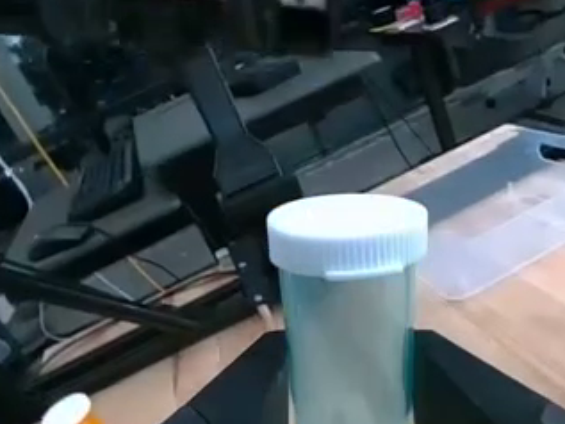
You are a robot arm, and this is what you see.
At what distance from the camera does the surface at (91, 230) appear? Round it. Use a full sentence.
Measured from the camera, the surface at (91, 230) is 1.01 metres away.
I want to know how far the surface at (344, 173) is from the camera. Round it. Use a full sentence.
In camera coordinates, the surface at (344, 173) has a depth of 3.49 metres.
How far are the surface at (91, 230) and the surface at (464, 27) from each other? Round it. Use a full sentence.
Between the surface at (91, 230) and the surface at (464, 27), the distance is 1.84 metres.
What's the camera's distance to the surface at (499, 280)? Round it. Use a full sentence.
The surface at (499, 280) lies at roughly 0.54 metres from the camera.
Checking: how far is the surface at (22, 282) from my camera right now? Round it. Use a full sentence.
The range from the camera to the surface at (22, 282) is 0.60 metres.
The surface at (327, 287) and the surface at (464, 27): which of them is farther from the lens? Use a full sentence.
Of the surface at (327, 287) and the surface at (464, 27), the one with the larger depth is the surface at (464, 27).
